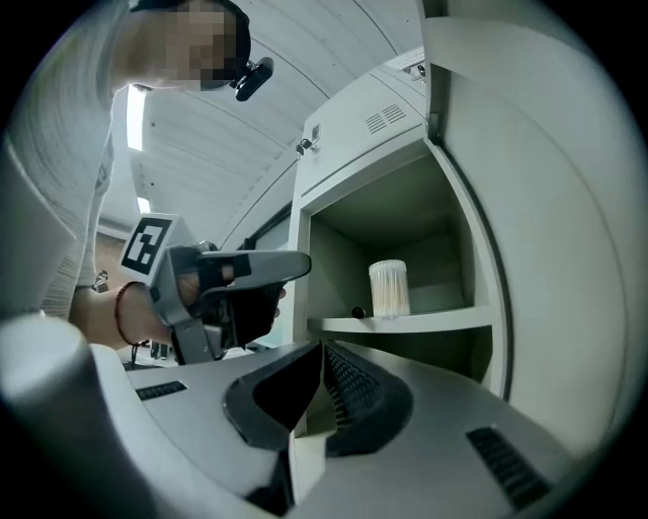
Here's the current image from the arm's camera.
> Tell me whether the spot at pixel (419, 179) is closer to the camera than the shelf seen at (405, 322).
No
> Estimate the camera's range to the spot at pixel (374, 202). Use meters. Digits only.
0.303
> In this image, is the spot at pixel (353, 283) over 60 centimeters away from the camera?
No
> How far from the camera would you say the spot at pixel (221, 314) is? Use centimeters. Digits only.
12.3
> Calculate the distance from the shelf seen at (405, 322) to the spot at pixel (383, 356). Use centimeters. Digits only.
11.3
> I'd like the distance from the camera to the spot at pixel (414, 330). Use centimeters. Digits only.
16.2
